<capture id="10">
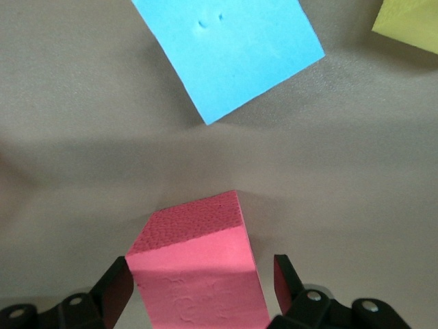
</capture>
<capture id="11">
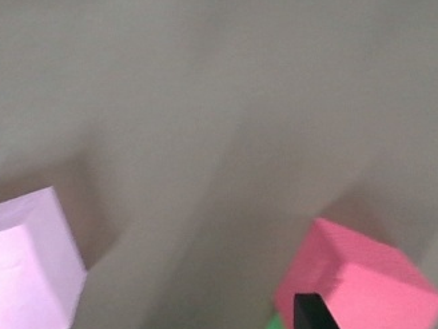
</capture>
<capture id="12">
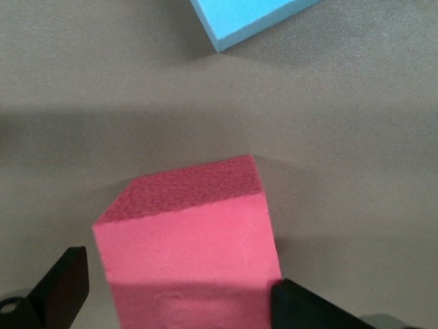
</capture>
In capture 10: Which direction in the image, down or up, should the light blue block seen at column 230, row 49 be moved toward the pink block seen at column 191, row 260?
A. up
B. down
B.
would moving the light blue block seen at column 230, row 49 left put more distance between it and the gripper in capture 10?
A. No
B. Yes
A.
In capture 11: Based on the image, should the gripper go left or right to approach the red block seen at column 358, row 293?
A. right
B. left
A.
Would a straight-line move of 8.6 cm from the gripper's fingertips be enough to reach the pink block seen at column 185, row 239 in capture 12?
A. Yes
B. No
A.
